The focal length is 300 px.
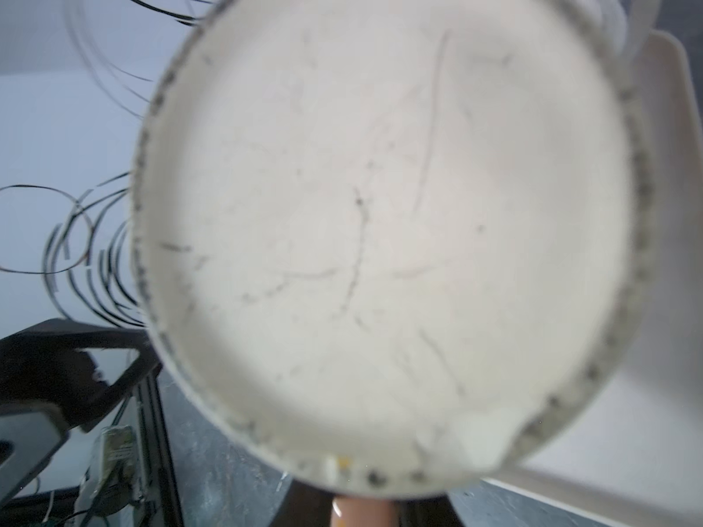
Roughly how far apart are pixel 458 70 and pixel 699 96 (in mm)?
217

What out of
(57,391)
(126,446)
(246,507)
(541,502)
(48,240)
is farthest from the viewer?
(126,446)

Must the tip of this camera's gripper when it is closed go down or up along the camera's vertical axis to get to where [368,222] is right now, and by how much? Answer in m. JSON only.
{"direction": "up", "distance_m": 0.058}

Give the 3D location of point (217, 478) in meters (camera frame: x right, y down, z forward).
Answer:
(-0.150, 0.227, 0.341)

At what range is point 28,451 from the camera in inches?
4.45

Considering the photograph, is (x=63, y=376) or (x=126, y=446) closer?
(x=63, y=376)

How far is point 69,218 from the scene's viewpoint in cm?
43.3

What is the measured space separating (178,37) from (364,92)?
508 millimetres

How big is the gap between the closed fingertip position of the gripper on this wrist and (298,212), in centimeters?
7.0

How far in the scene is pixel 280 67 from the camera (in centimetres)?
6.2

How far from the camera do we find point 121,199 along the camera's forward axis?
1.500 feet

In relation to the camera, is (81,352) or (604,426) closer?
(604,426)

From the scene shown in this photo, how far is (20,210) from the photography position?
0.40 meters

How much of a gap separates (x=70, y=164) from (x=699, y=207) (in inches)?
24.68

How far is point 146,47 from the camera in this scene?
407mm

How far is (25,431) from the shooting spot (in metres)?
0.11

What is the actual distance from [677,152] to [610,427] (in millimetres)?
148

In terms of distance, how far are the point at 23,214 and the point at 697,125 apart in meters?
0.67

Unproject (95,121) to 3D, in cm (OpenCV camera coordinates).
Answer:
(-34.1, -17.8, 40.9)

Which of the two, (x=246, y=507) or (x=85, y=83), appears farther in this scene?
(x=85, y=83)

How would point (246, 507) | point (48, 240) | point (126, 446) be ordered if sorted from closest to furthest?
point (246, 507) < point (48, 240) < point (126, 446)

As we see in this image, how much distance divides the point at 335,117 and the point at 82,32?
0.51m

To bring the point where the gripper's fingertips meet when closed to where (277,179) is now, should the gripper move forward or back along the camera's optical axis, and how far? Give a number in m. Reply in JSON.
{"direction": "back", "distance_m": 0.033}

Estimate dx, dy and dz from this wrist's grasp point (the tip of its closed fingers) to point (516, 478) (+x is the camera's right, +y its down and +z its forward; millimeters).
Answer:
(92, 66, 71)

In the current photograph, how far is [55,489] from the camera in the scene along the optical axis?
0.57m

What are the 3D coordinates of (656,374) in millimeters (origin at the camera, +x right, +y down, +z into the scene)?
(153, 52, 141)

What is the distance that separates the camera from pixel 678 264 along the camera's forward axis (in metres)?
0.15
